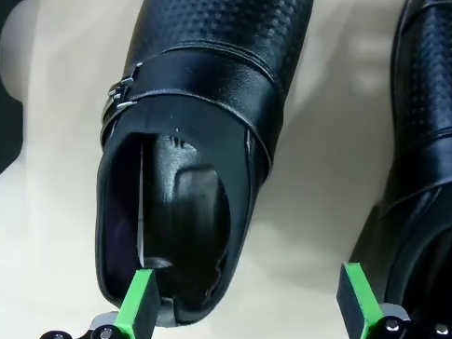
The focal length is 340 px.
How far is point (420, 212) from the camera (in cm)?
13.5
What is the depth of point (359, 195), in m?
0.22
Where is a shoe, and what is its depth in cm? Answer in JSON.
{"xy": [193, 114], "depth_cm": 11.9}
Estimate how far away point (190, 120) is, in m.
0.12
